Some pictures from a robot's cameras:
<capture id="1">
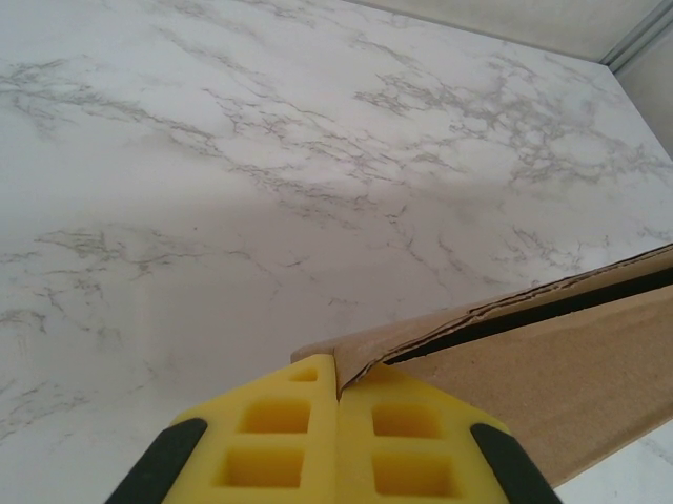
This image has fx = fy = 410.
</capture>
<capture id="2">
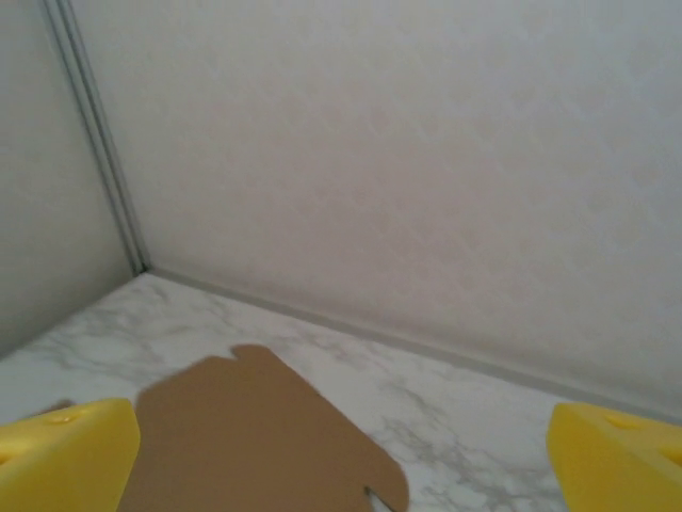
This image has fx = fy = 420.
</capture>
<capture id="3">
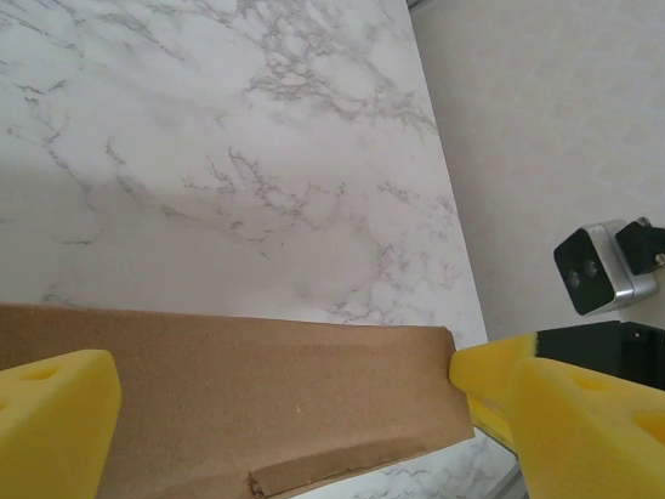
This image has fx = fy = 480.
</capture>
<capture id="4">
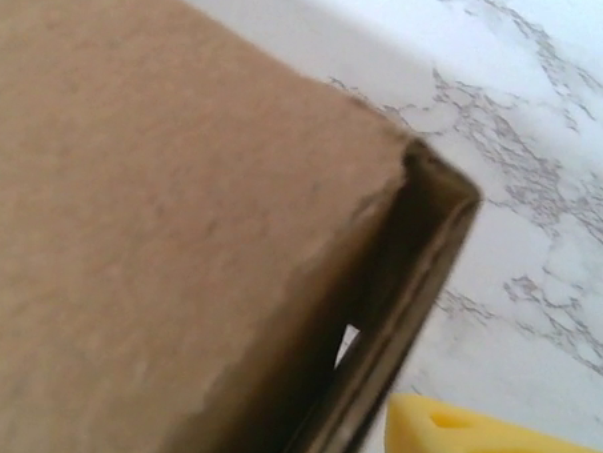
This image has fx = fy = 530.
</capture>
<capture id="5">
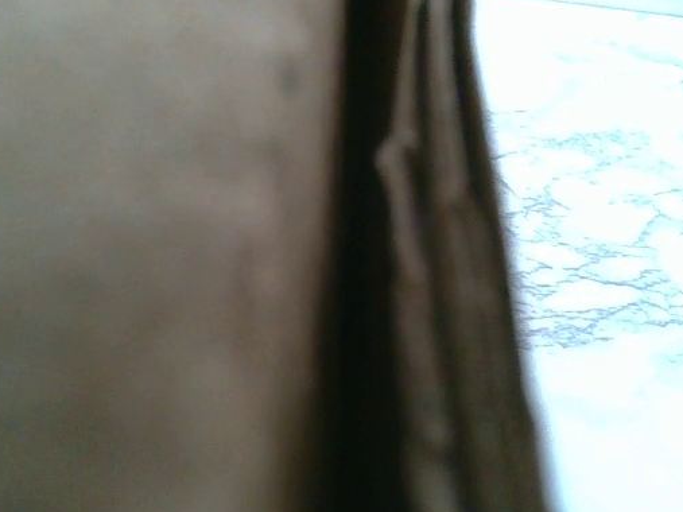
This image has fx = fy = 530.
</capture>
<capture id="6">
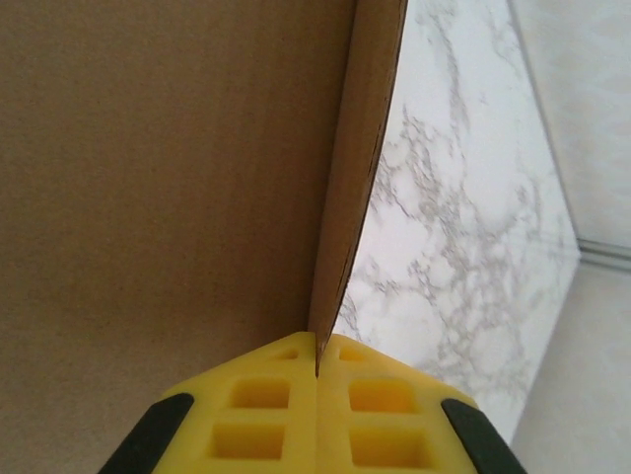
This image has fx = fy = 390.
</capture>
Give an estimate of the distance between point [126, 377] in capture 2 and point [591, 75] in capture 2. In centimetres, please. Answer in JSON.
{"value_cm": 69.8}
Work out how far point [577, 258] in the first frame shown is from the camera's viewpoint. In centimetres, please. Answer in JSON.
{"value_cm": 44.0}
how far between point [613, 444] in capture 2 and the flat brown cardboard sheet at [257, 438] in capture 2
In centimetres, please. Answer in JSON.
{"value_cm": 50.9}
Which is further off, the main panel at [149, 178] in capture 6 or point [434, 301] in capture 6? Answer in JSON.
{"value": "point [434, 301] in capture 6"}
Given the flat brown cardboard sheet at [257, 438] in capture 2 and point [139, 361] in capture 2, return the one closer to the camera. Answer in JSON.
{"value": "flat brown cardboard sheet at [257, 438] in capture 2"}
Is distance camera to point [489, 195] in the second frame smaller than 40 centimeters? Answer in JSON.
{"value": false}
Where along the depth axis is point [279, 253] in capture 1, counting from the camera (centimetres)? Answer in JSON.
{"value_cm": 31.2}
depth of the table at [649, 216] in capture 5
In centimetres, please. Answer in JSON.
{"value_cm": 24.2}
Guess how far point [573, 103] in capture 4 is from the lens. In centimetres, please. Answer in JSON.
{"value_cm": 24.1}
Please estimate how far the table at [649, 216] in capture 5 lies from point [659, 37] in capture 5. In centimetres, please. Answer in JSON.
{"value_cm": 16.5}
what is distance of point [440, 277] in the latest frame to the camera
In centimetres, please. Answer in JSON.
{"value_cm": 29.2}
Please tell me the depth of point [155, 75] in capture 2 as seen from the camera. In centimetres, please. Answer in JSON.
{"value_cm": 65.0}
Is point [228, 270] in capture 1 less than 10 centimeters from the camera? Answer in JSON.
{"value": false}
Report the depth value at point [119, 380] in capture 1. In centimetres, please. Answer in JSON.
{"value_cm": 23.5}
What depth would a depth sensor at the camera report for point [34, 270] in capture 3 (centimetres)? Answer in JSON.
{"value_cm": 24.3}
